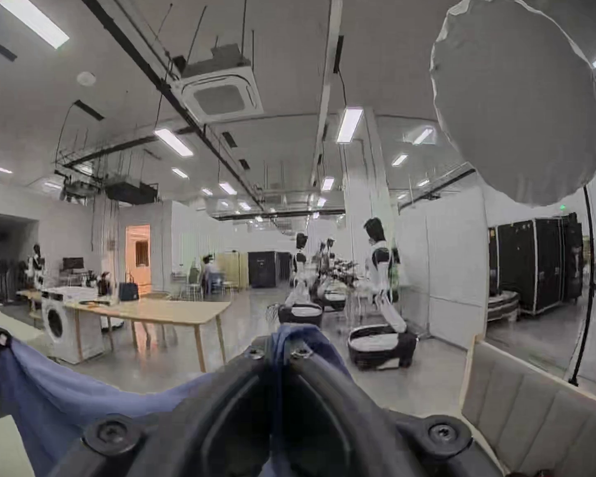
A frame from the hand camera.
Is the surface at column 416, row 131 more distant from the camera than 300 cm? yes
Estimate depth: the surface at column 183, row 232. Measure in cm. Maybe 699.6 cm.
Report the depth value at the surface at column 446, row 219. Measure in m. I'd say 2.415 m.
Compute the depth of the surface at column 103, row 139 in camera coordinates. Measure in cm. 527.4 cm or so.
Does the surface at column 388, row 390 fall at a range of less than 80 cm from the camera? no
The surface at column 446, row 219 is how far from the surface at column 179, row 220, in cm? Just about 708.7 cm.
